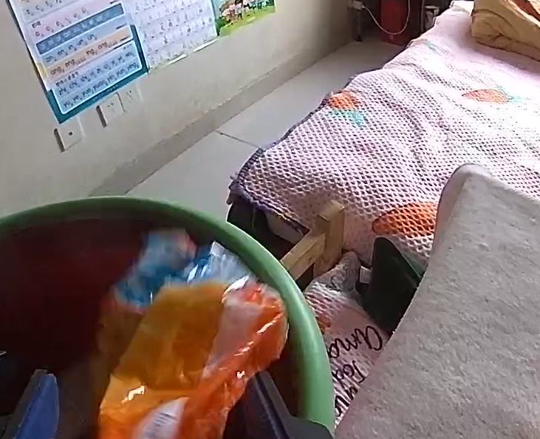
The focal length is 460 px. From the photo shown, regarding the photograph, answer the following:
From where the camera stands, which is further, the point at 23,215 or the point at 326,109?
the point at 326,109

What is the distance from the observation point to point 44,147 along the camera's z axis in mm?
1286

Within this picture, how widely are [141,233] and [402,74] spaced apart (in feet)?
3.64

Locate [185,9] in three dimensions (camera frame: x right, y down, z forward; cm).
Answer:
(-27.0, -77.9, 154.0)

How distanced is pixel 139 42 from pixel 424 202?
110.9cm

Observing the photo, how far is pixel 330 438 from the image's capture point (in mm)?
91

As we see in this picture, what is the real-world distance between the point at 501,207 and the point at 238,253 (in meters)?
0.21

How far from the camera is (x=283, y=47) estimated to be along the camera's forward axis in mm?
2087

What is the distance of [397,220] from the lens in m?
0.75

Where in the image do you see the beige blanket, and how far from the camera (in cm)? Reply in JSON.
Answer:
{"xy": [518, 306], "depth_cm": 24.1}

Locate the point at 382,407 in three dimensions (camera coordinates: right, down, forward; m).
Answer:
(0.058, 0.087, 0.203)

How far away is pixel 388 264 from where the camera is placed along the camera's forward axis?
721mm

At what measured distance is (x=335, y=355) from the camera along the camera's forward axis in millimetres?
658

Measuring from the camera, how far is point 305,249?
2.248 feet

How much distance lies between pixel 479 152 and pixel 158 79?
1127 millimetres

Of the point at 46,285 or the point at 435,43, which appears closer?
the point at 46,285

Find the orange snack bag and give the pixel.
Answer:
(179, 409)

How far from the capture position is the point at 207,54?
1718 millimetres

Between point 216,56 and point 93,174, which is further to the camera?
point 216,56
